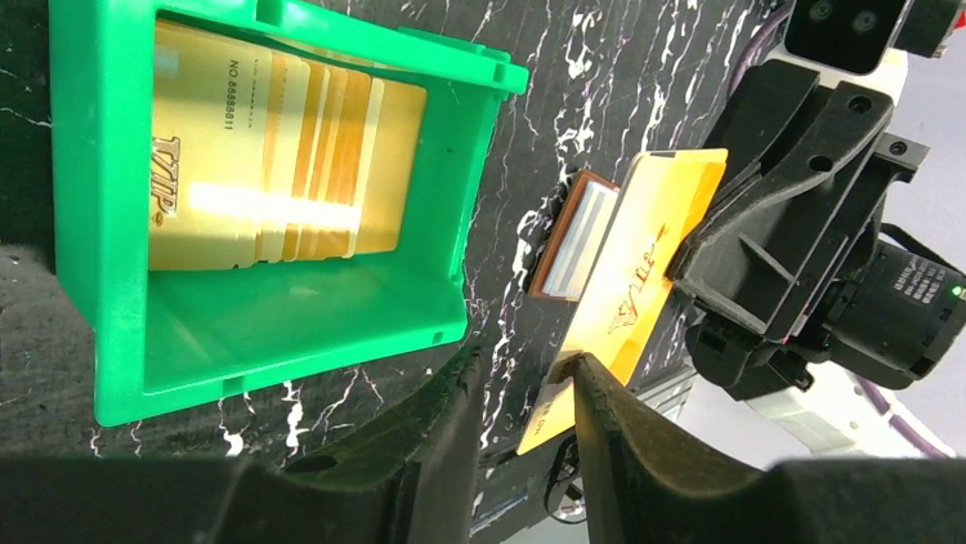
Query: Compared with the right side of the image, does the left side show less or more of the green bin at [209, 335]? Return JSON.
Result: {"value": "more"}
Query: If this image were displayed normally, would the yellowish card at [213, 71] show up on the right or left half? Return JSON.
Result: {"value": "left"}
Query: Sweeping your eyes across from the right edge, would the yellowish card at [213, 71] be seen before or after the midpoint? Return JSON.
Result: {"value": "after"}
